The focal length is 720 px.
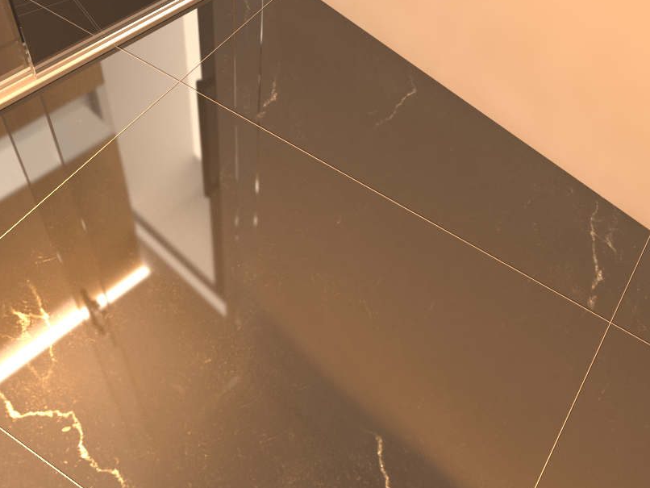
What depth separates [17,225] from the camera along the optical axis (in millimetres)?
1737

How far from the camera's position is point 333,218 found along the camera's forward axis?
1.84 meters

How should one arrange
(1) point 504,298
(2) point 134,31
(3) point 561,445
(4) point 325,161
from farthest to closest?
(2) point 134,31 → (4) point 325,161 → (1) point 504,298 → (3) point 561,445

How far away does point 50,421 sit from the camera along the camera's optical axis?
58.3 inches

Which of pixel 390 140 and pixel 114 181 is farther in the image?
pixel 390 140

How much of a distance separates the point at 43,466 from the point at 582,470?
3.70 feet

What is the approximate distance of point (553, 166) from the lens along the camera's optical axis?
6.62ft

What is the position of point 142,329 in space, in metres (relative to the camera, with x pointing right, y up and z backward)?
(-0.41, -0.19, -1.62)

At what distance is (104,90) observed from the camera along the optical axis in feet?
6.58

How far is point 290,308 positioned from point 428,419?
0.41 m

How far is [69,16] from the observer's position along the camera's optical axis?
1.93 m

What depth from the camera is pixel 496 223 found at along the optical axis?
188 cm

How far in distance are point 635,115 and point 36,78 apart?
1572mm

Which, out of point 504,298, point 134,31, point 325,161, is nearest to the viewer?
point 504,298

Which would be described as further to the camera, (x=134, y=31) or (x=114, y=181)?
(x=134, y=31)

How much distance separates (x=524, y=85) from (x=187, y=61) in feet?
3.15

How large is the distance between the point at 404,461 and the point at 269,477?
29cm

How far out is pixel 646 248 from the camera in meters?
1.89

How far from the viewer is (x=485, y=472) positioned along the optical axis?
151 centimetres

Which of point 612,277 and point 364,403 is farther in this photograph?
point 612,277

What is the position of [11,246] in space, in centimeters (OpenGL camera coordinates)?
(-74, -1, -170)

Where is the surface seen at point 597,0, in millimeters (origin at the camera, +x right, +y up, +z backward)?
(628, 560, -1652)

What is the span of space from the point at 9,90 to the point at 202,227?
2.26ft
